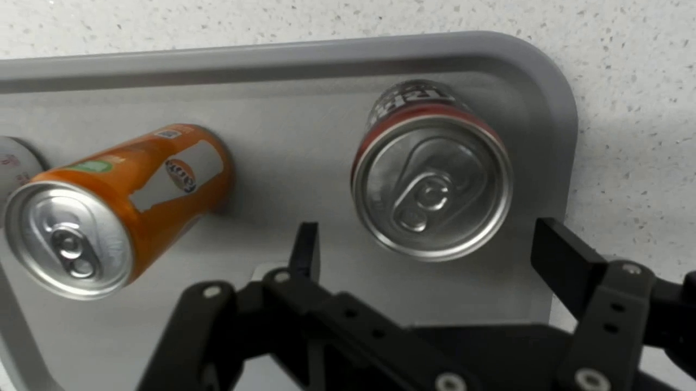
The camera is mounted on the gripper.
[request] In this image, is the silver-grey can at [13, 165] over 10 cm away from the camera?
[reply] Yes
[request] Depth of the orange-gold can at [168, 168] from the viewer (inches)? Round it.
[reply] 8 in
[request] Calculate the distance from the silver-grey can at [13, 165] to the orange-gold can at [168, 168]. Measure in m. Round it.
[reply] 0.13 m
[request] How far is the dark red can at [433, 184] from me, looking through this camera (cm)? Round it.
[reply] 13 cm
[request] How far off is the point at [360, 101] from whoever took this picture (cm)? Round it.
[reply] 23 cm
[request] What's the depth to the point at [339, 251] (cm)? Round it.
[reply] 27 cm
